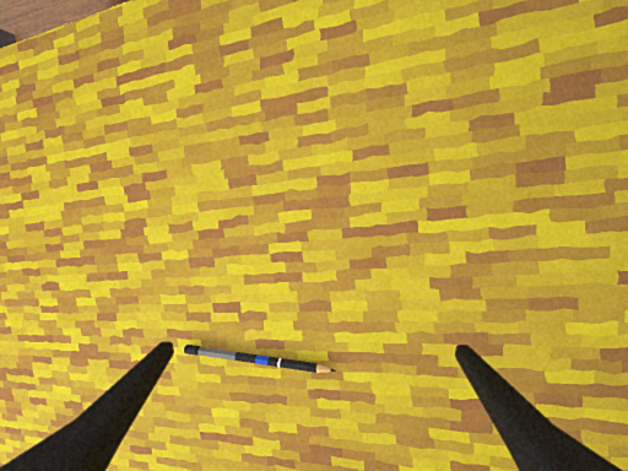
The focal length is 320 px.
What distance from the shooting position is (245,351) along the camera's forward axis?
301 millimetres

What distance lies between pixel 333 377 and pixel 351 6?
0.298m

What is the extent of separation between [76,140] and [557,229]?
0.439 m

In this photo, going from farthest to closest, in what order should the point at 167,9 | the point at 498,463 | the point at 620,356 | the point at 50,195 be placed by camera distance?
the point at 50,195
the point at 167,9
the point at 498,463
the point at 620,356

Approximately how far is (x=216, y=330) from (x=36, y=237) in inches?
9.69

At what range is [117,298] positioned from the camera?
34.0cm

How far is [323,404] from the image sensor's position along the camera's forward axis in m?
0.283

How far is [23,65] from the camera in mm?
348

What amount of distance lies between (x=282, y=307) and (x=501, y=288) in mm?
173

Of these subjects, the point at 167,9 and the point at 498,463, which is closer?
the point at 498,463

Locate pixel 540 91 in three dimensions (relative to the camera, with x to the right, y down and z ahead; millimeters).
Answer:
(151, -96, 216)

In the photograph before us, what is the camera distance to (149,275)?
32.5 cm

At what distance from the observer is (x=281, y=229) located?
0.917ft

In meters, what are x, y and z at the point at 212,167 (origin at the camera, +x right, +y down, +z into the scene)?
(-0.092, -0.062, 0.293)

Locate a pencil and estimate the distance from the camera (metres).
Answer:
(256, 358), 0.289 metres

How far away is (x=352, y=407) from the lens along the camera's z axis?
0.276 meters

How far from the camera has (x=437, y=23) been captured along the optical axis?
9.07 inches

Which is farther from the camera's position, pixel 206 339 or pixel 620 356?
pixel 206 339
